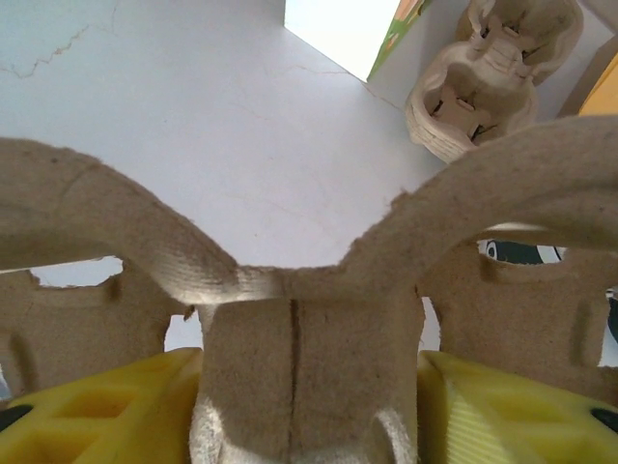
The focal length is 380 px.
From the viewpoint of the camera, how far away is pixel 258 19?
1.333 ft

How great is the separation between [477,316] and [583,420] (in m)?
0.024

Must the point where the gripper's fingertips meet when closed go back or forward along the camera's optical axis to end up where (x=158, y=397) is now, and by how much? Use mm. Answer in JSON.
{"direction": "back", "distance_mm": 27}

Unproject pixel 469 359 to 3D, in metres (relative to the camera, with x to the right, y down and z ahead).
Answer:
(0.037, 0.029, 0.086)

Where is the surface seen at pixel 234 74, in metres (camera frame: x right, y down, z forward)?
(-0.075, -0.162, 0.390)

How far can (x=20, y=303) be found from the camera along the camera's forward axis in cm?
8.2

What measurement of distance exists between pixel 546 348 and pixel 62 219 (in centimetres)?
9.0

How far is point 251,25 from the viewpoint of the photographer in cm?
40.4

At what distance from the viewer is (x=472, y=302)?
0.080m

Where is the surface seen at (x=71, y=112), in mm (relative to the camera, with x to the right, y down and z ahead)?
(-228, -116, 364)

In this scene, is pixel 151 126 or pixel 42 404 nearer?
pixel 42 404

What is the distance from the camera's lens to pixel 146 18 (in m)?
0.393

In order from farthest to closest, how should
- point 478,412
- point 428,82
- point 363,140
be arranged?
point 363,140 > point 428,82 > point 478,412

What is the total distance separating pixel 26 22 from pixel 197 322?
0.346 metres

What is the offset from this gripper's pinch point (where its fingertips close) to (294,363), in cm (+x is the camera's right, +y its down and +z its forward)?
(-0.3, -1.6, -4.2)

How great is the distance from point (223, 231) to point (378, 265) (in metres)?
0.322

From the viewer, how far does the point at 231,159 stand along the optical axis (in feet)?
1.217

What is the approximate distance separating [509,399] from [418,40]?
17.20 inches

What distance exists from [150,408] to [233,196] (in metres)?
0.310

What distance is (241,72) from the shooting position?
1.284 feet

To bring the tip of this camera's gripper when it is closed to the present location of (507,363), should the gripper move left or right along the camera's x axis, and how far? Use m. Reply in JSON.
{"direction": "right", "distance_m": 0.041}

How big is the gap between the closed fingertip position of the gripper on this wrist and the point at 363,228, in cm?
28.4

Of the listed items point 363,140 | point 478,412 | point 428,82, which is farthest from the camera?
point 363,140

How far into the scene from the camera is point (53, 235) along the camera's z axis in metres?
0.054

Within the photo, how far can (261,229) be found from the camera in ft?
1.181

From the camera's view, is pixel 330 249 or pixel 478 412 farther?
pixel 330 249

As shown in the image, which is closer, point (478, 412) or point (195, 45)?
point (478, 412)
